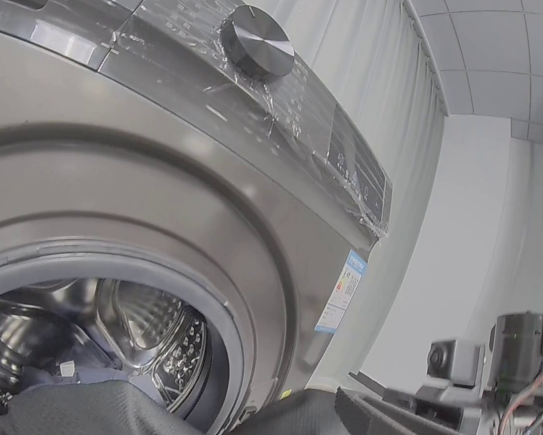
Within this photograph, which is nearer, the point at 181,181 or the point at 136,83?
the point at 136,83

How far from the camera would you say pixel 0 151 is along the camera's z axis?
89 mm

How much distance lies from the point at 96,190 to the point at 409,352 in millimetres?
2476

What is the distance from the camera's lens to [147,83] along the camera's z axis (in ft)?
0.436

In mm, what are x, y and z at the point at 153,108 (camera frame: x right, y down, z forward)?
(-66, -67, 138)

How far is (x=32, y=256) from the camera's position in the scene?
0.103 m

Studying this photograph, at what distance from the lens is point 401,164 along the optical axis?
178.2 cm

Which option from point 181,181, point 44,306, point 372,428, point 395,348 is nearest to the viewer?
point 372,428

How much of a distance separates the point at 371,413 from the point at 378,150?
160.3 centimetres

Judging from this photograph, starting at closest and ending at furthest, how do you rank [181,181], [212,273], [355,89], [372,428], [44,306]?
[372,428], [181,181], [212,273], [44,306], [355,89]

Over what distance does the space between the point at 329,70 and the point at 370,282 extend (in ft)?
4.185

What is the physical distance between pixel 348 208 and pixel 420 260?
7.610ft

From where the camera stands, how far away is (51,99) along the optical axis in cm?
9.9

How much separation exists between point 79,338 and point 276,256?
43.0cm

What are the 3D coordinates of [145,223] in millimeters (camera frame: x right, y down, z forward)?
(-83, 2, 157)

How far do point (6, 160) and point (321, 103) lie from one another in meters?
0.251

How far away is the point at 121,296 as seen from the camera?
42.1cm

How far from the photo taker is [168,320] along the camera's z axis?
0.502 metres

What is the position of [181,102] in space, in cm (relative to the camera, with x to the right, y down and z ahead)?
(-5.2, -7.3, 14.9)

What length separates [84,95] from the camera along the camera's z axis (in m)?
0.111

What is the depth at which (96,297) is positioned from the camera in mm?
365

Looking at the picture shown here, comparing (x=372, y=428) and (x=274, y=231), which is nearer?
(x=372, y=428)
